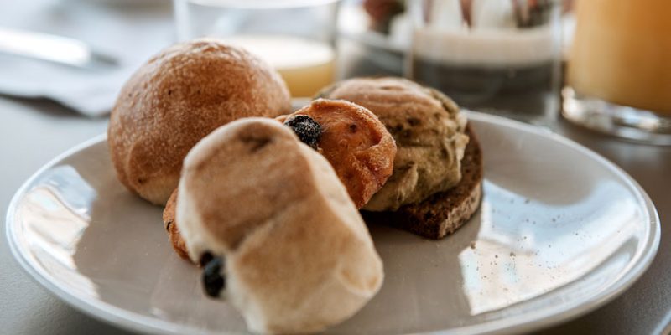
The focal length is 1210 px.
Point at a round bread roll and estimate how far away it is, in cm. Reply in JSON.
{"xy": [184, 109], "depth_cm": 46.0}
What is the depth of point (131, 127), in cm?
46.6
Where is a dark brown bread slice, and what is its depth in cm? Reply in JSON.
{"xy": [441, 203], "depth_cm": 46.0}
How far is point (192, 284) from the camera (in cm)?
41.1
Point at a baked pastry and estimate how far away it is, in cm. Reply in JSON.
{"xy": [338, 146], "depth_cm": 41.5}
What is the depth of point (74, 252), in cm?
42.5
